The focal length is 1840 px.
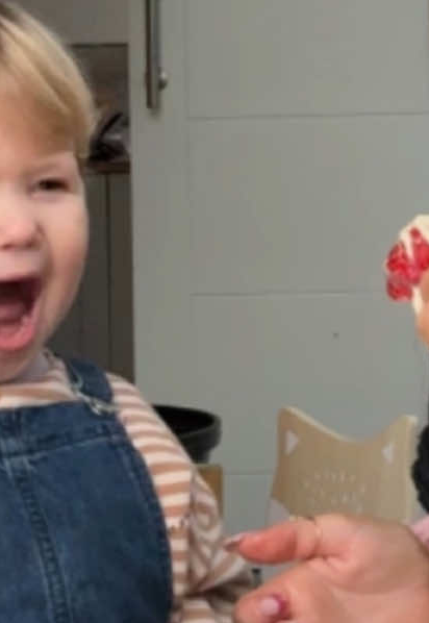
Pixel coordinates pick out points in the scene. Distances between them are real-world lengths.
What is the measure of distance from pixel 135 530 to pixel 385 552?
0.19 meters

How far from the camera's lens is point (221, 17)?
336 centimetres

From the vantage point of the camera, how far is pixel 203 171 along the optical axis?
133 inches

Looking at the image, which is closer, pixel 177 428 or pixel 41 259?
pixel 41 259

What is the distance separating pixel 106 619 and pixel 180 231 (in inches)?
90.5

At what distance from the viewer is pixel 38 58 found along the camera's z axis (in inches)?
46.1

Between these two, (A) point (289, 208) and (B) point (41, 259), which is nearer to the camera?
(B) point (41, 259)

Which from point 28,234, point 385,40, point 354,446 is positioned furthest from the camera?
point 385,40

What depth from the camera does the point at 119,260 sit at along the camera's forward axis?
5.39 meters

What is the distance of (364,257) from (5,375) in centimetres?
225

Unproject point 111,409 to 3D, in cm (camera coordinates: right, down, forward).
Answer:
(-7, 6, 121)

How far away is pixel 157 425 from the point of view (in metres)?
1.22

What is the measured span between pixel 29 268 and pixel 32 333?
4 centimetres

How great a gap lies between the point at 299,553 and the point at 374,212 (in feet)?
7.90

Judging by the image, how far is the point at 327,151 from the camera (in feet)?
11.1

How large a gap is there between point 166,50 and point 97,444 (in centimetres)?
226

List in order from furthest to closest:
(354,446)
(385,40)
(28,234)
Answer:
(385,40) → (354,446) → (28,234)

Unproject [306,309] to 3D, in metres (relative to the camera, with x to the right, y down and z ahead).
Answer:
(0.17, 0.00, 3.38)

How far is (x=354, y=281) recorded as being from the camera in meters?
3.38

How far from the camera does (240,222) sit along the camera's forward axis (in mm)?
3394

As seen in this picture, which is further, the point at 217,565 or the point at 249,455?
the point at 249,455

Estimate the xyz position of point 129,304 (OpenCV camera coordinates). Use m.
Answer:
(-0.24, -0.02, 5.35)

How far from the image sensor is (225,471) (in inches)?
134
